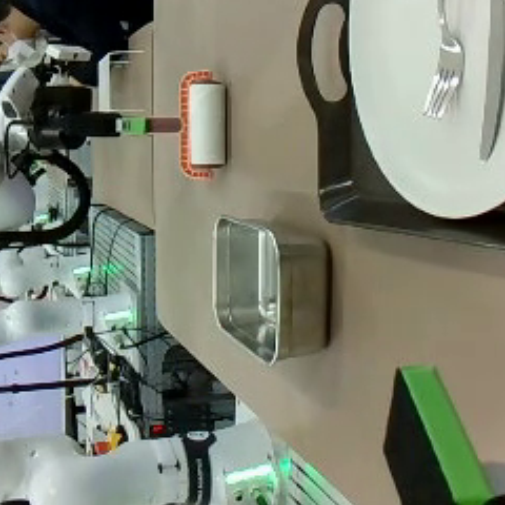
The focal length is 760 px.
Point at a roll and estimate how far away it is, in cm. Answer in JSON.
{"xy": [207, 97], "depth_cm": 93.8}
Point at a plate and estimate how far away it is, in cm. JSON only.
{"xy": [428, 156], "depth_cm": 50.8}
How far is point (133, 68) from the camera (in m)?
2.344
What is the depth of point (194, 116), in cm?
94.2
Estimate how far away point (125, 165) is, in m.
2.531
